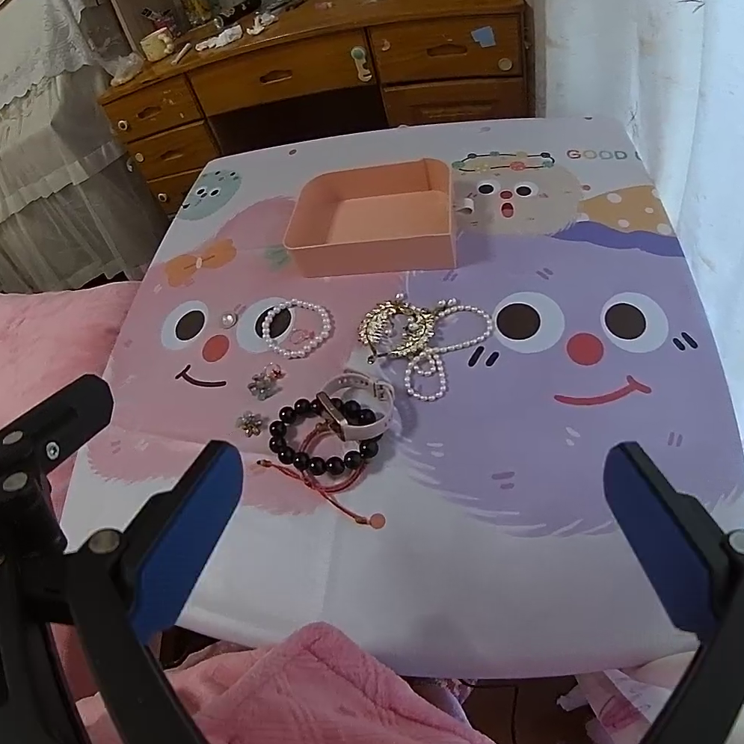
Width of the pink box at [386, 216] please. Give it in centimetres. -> For the pink box at [386, 216], the width is 18.4 cm.
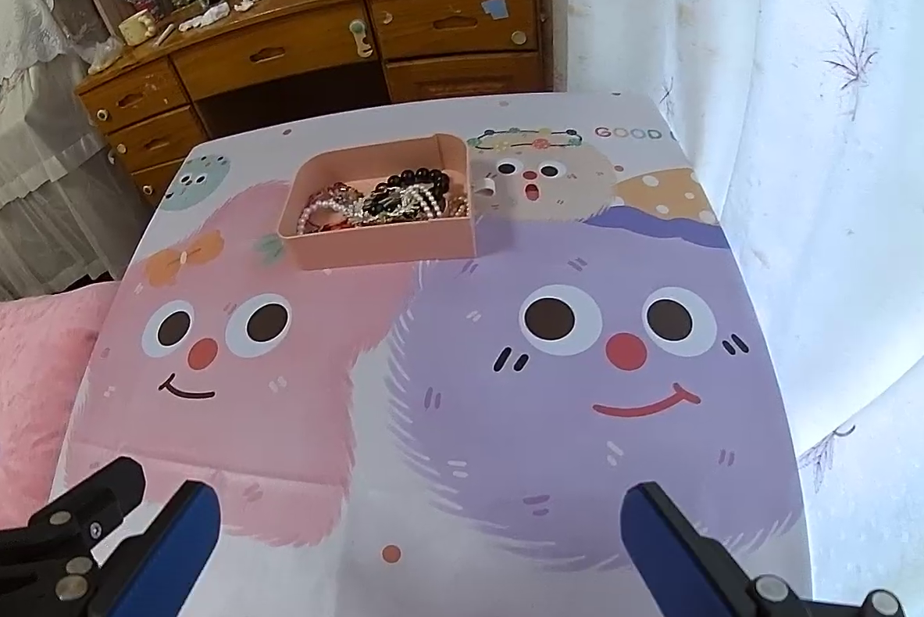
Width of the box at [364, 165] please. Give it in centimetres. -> For the box at [364, 165], the width is 18.6 cm.
